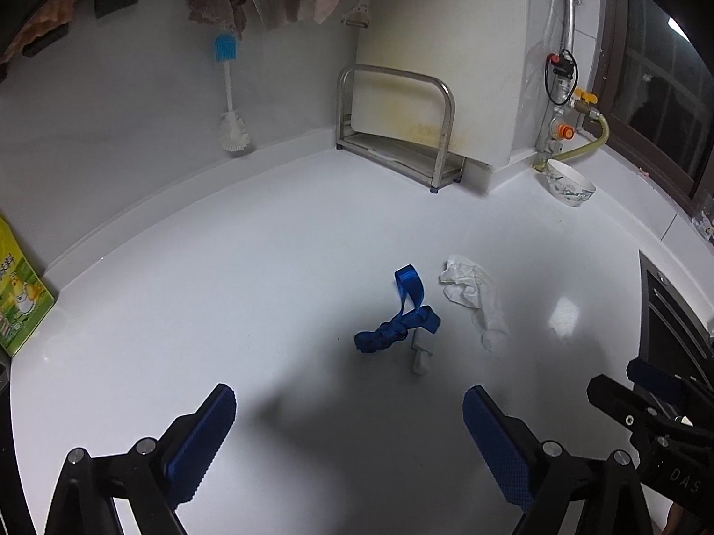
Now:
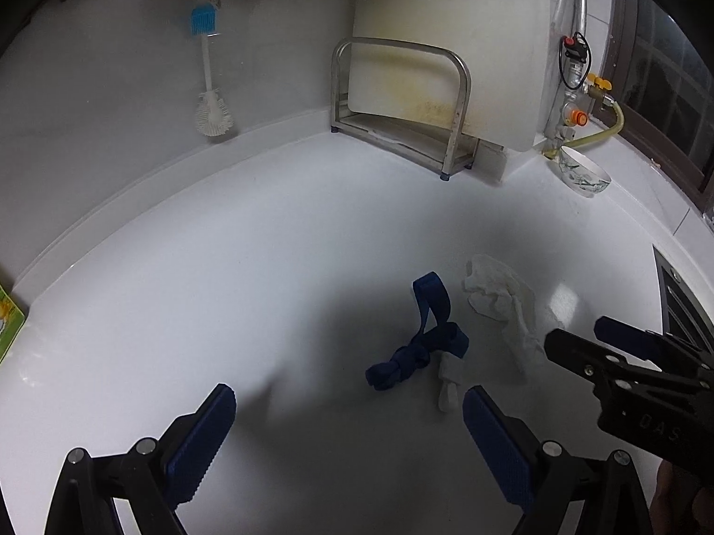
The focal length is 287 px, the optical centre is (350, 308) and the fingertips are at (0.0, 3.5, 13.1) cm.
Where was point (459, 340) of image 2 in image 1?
[432, 320]
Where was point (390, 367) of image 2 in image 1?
[373, 334]
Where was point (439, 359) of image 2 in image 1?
[414, 333]
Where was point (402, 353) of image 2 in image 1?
[384, 327]
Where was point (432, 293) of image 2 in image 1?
[409, 281]
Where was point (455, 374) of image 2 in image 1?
[427, 345]
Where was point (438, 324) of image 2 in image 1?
[415, 307]
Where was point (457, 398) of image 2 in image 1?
[429, 365]
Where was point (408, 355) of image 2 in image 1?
[390, 329]
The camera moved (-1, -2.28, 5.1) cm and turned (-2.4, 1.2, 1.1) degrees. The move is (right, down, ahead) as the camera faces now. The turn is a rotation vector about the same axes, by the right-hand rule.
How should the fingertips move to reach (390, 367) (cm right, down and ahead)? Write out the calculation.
In image 1: (373, 334)
Lens distortion: small
With the camera's turn undone = (373, 334) rotated by (2.4, -1.2, -1.1) degrees = (367, 322)
Shift in y = 322 - 367 = -45 px
Pixels from centre = 322 - 308 = 14 px
Depth = (focal length * move down - pixels from centre * move ahead) / shift = (287 * (-2.28) - 14 * 5.1) / (-45) = (-654.36 - 71.4) / (-45) = -725.76 / (-45) = 16.1 cm
Right of the camera = (x - centre x) * depth / focal length = (390 - 350) * 16.1 / 287 = 2.2 cm
Down from the camera = (y - centre y) * depth / focal length = (367 - 308) * 16.1 / 287 = 3.3 cm
Offset = (right, down, depth) - fingertips = (2.2, 3.3, 16.1) - (0.0, 3.5, 13.1) = (2.2, -0.2, 3.0) cm
If I closed now, would that point be between the fingertips? no
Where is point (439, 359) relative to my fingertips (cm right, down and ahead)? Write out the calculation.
In image 1: (414, 333)
Lens distortion: small
With the camera's turn undone = (414, 333) rotated by (2.4, -1.2, -1.1) degrees = (408, 320)
Shift in y = 320 - 359 = -39 px
Pixels from centre = 320 - 308 = 12 px
Depth = (focal length * move down - pixels from centre * move ahead) / shift = (287 * (-2.28) - 12 * 5.1) / (-39) = (-654.36 - 61.2) / (-39) = -715.56 / (-39) = 18.3 cm
Right of the camera: about 5.9 cm
Down from the camera: about 3.4 cm
Offset = (right, down, depth) - fingertips = (5.9, 3.4, 18.3) - (0.0, 3.5, 13.1) = (5.9, -0.1, 5.2) cm
If I closed now, would that point be between the fingertips? no
